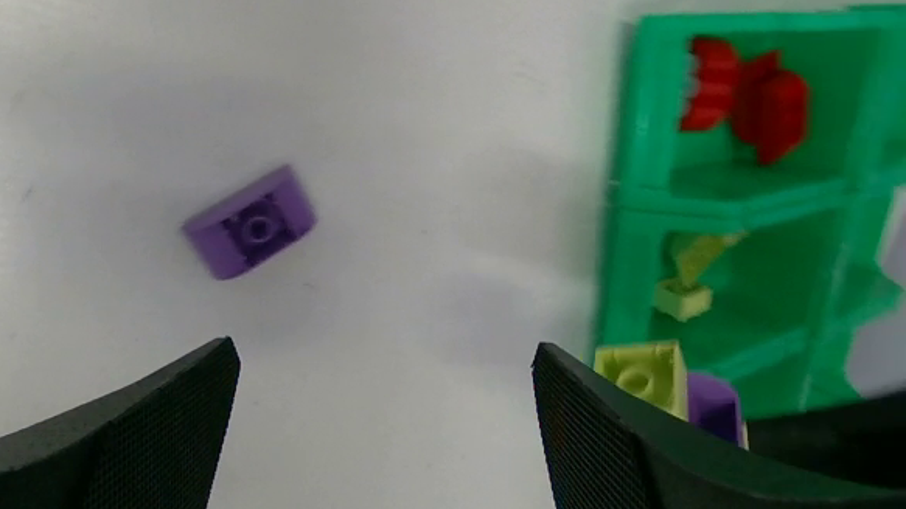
Suppose the image were accidentally flipped horizontally. Would the purple lego near (244, 230) then show up to the right or left of the yellow-green lego near (645, 374)? right
Explaining to a person looking back at the camera: is the yellow-green lego near (645, 374) on their left or right relative to the purple lego near (244, 230)? left
If a waterline drawn on the image rose steadily from its bottom edge, which of the purple lego near (244, 230) or the yellow-green lego near (645, 374) would it reach last? the purple lego
